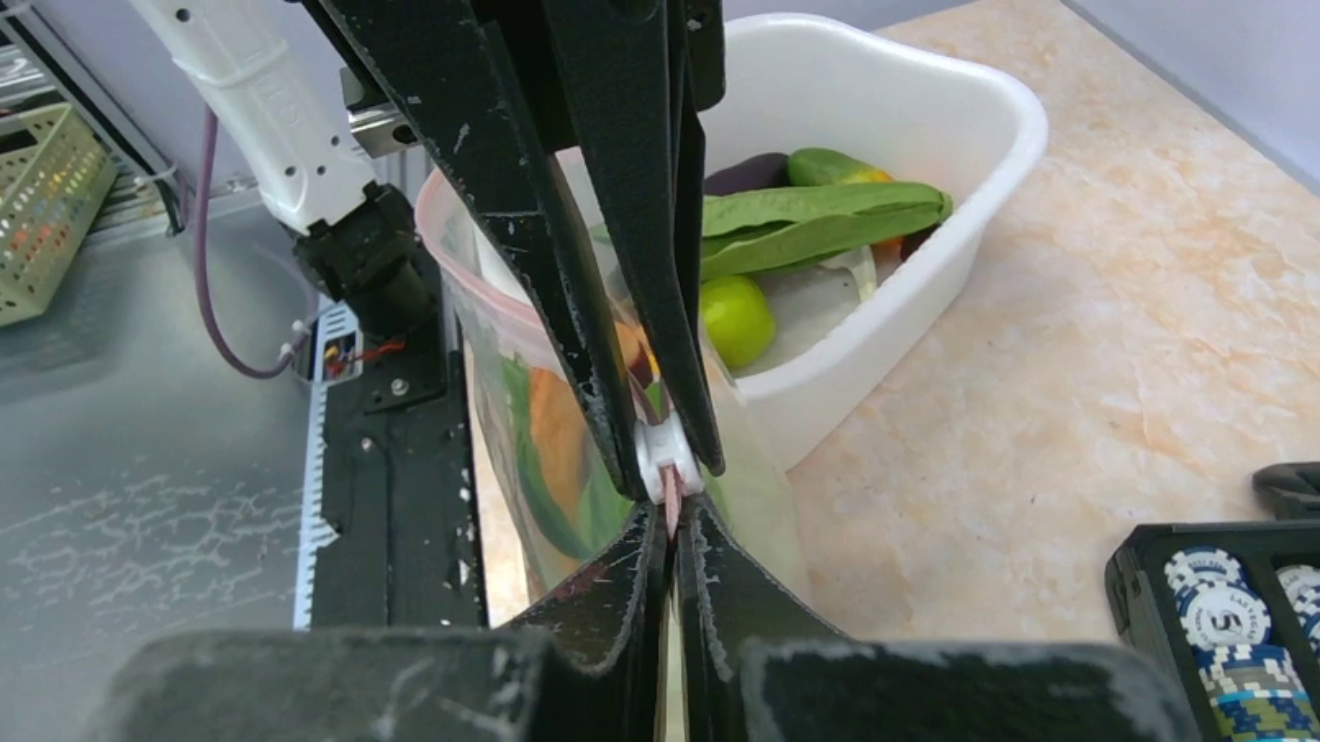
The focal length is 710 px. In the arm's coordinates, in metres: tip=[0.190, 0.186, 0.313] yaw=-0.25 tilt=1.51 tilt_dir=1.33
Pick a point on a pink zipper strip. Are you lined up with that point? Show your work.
Pink zipper strip: pixel (673, 492)
Going straight down, the gripper lands at: (675, 495)
Error right in the image ≈ 0.003 m
Error up in the image ≈ -0.013 m
Image right, in the arm's axes = (cos(yaw), sin(yaw)) = (cos(-0.25), sin(-0.25)) = (0.969, -0.247)
Image up, in the arm's axes = (-sin(yaw), cos(yaw)) = (0.247, 0.969)
Move = error right × image right + error up × image up = 0.003 × (0.969, -0.247) + (-0.013) × (0.247, 0.969) = (0.000, -0.013) m
Target = tip + move = (0.190, 0.186) + (0.000, -0.013) = (0.190, 0.173) m
Length of the move = √(0.000² + (-0.013)²) = 0.013 m
Lined up (within 0.02 m)? 0.013 < 0.02, so yes
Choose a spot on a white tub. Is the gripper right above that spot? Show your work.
White tub: pixel (985, 131)
Going straight down, the gripper lands at: (675, 495)
Error right in the image ≈ 0.189 m
Error up in the image ≈ 0.367 m
Image right, in the arm's axes = (cos(yaw), sin(yaw)) = (cos(-0.25), sin(-0.25)) = (0.969, -0.247)
Image up, in the arm's axes = (-sin(yaw), cos(yaw)) = (0.247, 0.969)
Move = error right × image right + error up × image up = 0.189 × (0.969, -0.247) + 0.367 × (0.247, 0.969) = (0.274, 0.309) m
Target = tip + move = (0.190, 0.186) + (0.274, 0.309) = (0.464, 0.495) m
Length of the move = √(0.274² + 0.309²) = 0.413 m
Lined up (within 0.02 m)? 0.413 ≥ 0.02, so no
